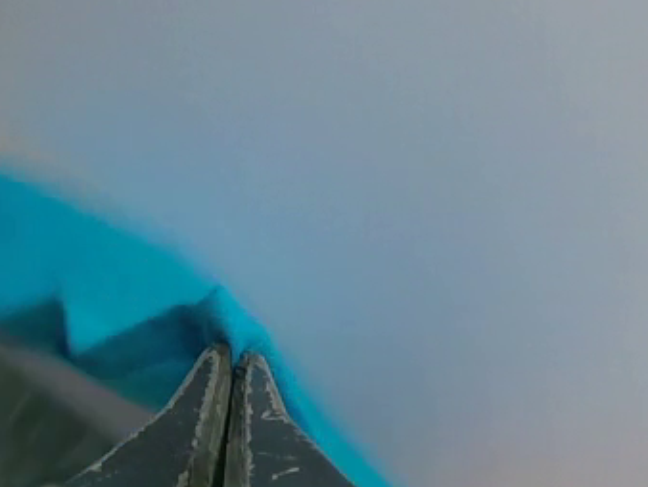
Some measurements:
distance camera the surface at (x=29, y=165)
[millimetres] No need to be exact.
521

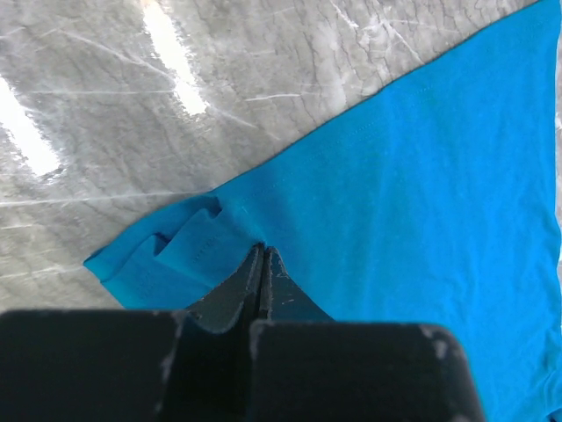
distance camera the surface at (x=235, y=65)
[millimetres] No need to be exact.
176

